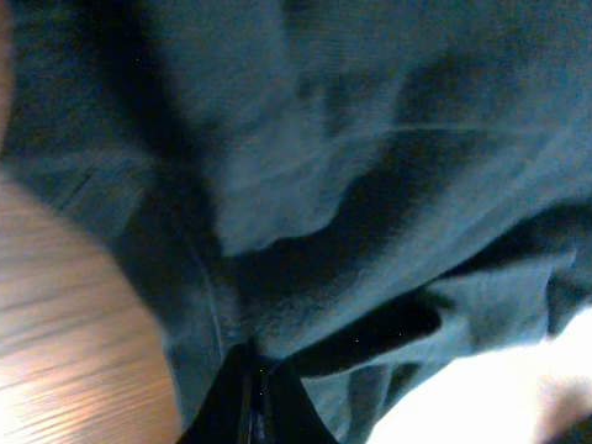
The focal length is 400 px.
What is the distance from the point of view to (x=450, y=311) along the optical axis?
0.173 metres

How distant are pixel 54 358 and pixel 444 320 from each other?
0.144 meters

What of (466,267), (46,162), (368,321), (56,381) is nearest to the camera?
(46,162)

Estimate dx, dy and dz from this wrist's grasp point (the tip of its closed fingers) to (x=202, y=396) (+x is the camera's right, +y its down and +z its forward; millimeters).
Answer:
(-17, 15, 16)

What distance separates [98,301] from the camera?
0.262 ft

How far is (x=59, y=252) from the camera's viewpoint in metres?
0.071

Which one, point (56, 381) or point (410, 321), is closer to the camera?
point (56, 381)

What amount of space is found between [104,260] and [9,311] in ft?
0.065

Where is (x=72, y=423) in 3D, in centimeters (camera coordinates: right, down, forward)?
(-5.5, 5.0, 9.3)

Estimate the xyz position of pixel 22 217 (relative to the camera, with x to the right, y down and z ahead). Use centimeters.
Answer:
(-4.7, -0.1, 6.5)

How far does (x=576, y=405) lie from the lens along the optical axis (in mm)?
382

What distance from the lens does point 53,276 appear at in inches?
2.85

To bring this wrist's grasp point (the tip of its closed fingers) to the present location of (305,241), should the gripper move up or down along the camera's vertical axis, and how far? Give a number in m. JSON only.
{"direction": "up", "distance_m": 0.028}

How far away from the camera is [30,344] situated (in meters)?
0.077

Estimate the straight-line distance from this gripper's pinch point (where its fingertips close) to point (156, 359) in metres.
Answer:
0.025

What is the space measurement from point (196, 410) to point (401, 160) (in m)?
0.092

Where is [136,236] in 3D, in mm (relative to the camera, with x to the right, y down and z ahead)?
(-33, 3, 80)

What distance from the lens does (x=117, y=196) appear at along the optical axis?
74mm

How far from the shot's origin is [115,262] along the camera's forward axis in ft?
0.258

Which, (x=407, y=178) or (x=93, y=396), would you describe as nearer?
(x=93, y=396)

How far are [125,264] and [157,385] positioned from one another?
3.9cm

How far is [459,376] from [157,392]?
0.163 metres

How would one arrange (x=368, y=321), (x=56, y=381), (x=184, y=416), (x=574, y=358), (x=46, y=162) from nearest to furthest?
(x=46, y=162) < (x=56, y=381) < (x=184, y=416) < (x=368, y=321) < (x=574, y=358)

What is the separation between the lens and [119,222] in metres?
0.076

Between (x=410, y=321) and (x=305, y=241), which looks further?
(x=410, y=321)

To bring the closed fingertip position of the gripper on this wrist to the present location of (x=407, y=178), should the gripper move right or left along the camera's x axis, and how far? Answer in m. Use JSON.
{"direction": "right", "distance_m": 0.042}

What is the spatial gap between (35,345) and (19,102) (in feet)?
0.163
